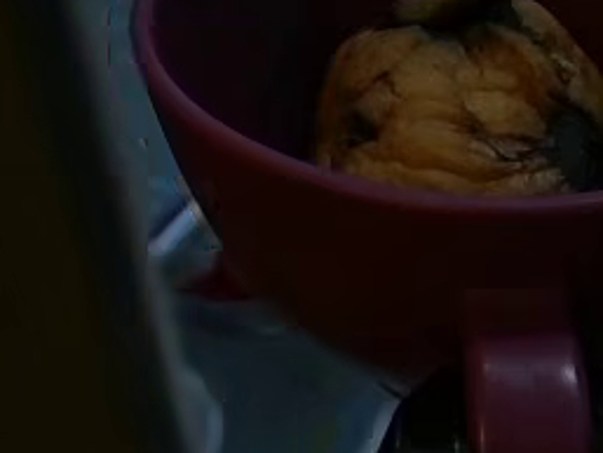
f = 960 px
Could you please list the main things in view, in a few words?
Dark red handled container, wrinkled orange-brown item
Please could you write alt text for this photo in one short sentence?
A wrinkled orange-brown item with dark patches sits inside a dark red container with a handle.
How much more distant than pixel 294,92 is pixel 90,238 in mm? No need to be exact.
That's about 169 millimeters.
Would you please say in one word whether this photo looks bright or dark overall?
Dark
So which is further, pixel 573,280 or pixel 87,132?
Pixel 87,132 sits farther back.
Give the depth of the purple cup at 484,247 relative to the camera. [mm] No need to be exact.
The purple cup at 484,247 sits about 93 millimeters away.
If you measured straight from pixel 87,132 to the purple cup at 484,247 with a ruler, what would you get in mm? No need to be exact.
Straight line: 256 millimeters.
